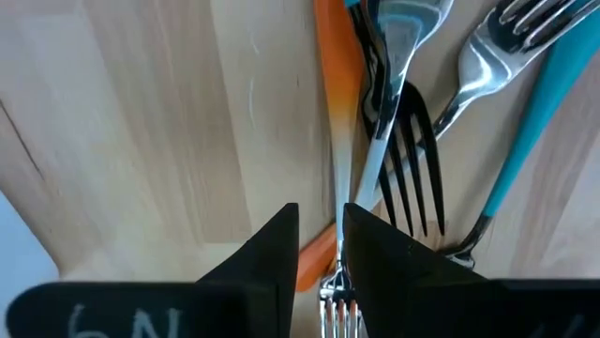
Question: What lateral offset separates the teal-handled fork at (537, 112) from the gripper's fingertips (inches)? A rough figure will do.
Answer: 3 inches right.

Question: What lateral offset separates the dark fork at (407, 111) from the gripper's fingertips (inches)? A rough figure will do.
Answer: 1 inch right.

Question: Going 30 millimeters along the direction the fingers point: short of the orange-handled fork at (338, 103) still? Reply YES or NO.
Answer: NO.

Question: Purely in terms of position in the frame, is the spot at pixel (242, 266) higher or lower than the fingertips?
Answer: In the frame, the spot at pixel (242, 266) appears lower than the fingertips.

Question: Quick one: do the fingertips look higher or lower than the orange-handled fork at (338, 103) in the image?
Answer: In the image, the fingertips appear lower than the orange-handled fork at (338, 103).

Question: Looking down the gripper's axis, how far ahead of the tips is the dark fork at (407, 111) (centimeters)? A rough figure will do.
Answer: 1 centimeter.

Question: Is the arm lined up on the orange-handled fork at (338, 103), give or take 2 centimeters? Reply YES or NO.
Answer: NO.

